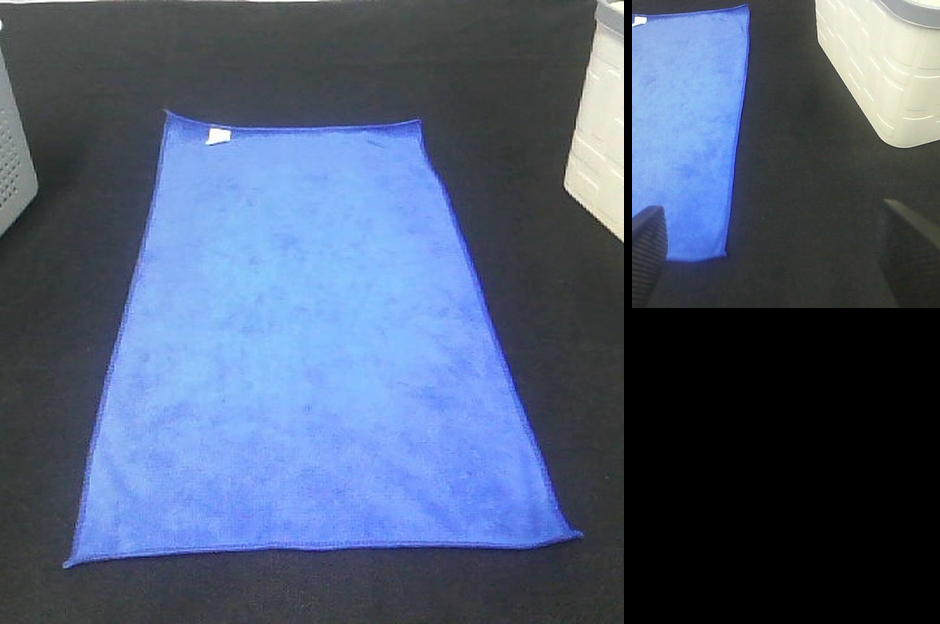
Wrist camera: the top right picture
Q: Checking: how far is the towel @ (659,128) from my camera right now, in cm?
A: 49.8 cm.
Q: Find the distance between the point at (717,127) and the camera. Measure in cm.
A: 49.1 cm.
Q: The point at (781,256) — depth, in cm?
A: 36.8 cm.
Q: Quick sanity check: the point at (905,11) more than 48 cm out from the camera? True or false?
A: False.
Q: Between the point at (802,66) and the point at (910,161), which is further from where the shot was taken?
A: The point at (802,66).
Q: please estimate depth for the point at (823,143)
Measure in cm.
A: 45.7 cm.
